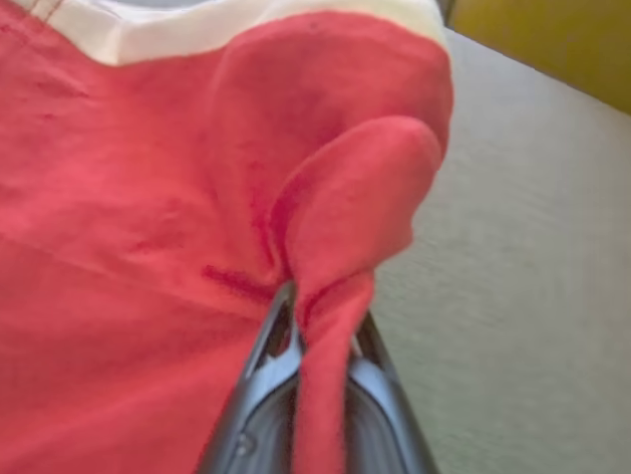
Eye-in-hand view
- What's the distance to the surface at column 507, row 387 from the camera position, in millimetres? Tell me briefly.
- Measured from the camera, the surface at column 507, row 387 is 223 millimetres away.
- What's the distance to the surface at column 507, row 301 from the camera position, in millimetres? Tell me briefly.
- Measured from the camera, the surface at column 507, row 301 is 247 millimetres away.
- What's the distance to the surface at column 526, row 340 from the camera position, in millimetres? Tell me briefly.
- Measured from the camera, the surface at column 526, row 340 is 240 millimetres away.
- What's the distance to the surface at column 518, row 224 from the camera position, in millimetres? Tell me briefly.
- Measured from the camera, the surface at column 518, row 224 is 274 millimetres away.
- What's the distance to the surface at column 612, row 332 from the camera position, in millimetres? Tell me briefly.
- Measured from the camera, the surface at column 612, row 332 is 264 millimetres away.
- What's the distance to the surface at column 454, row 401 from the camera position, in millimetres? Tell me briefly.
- Measured from the camera, the surface at column 454, row 401 is 209 millimetres away.
